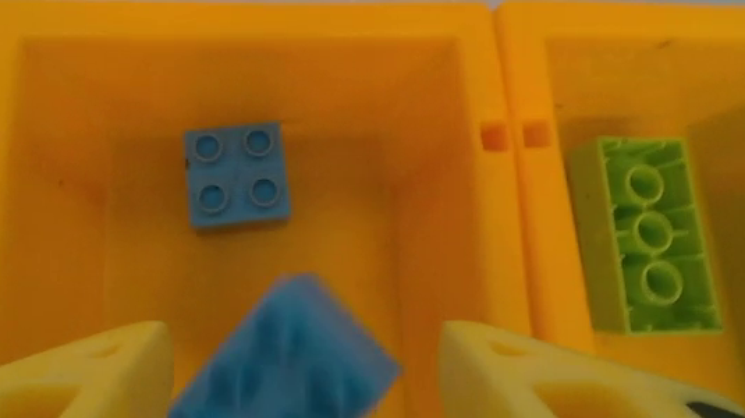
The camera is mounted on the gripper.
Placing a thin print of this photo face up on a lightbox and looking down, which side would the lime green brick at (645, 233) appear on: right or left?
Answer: right
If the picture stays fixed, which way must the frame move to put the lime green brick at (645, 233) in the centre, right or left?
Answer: right
